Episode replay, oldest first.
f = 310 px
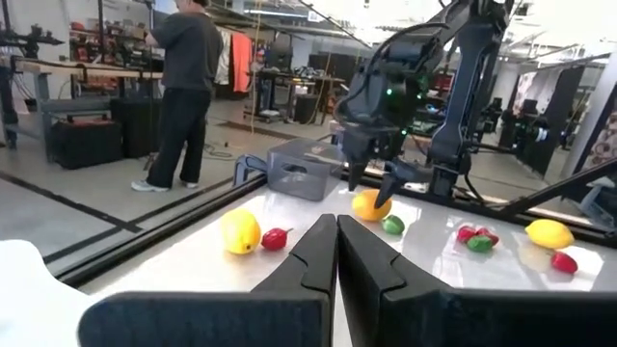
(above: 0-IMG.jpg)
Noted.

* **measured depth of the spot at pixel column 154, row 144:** 11.0 ft
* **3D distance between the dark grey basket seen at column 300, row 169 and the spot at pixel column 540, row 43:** 15.6 ft
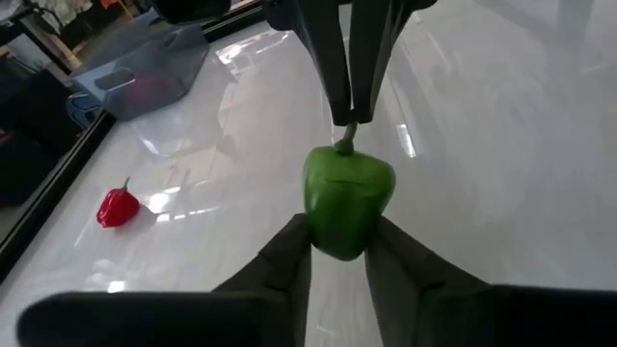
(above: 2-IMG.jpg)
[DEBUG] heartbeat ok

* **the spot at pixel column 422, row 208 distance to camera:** 0.6 ft
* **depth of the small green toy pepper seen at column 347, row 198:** 0.3 ft
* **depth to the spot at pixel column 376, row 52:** 0.3 ft
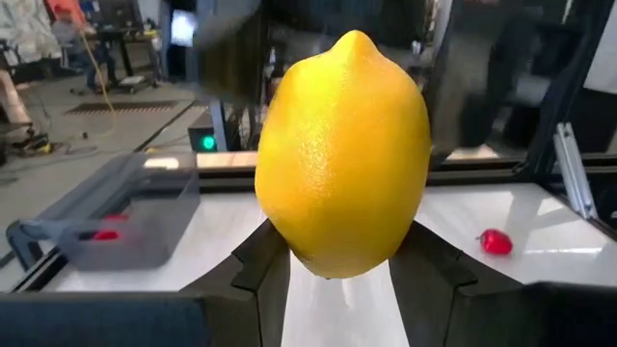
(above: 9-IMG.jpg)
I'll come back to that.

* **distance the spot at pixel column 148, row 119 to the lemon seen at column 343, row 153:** 13.7 ft
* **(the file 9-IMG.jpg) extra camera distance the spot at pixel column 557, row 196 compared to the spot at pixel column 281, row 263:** 1.4 ft
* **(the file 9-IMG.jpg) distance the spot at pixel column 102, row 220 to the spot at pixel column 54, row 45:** 17.8 ft
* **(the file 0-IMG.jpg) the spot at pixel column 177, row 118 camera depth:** 7.8 ft
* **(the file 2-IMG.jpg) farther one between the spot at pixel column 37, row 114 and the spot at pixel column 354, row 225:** the spot at pixel column 37, row 114
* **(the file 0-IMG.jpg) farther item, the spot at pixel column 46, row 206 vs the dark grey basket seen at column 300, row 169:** the spot at pixel column 46, row 206
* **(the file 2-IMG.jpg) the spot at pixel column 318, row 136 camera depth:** 0.9 ft
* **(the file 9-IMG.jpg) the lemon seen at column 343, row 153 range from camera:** 0.2 ft
